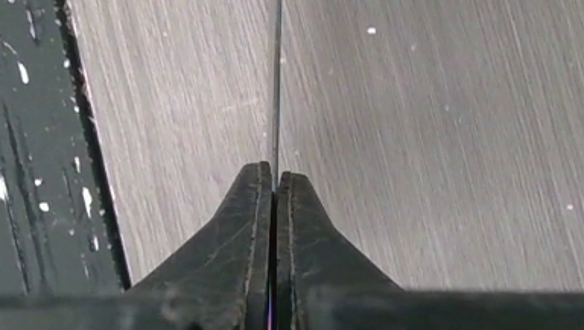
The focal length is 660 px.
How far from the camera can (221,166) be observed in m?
0.433

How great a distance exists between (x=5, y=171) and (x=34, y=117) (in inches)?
1.57

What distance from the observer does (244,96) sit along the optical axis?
430 millimetres

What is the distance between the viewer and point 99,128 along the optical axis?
43.1 cm

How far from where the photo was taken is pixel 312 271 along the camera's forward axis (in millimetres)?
89

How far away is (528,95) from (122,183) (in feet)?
0.896

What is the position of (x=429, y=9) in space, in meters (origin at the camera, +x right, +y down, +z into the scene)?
(0.091, -0.103, 0.427)

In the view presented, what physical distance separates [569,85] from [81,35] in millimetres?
324

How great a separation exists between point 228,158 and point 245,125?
24 mm

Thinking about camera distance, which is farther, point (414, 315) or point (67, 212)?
point (67, 212)

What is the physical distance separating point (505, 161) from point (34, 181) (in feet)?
1.017

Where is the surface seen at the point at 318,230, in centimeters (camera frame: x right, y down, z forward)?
(0.4, 1.0, 10.6)

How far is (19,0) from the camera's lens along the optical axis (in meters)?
0.426

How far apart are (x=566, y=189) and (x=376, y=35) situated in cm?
16.1

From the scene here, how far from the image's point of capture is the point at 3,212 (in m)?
0.431

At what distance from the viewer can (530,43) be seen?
42.9cm

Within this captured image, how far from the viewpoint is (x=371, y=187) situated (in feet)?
1.424

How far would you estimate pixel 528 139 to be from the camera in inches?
17.03

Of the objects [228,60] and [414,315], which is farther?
[228,60]

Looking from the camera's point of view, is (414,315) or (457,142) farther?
(457,142)

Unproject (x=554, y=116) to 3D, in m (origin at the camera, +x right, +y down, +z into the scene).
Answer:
(0.173, -0.033, 0.432)
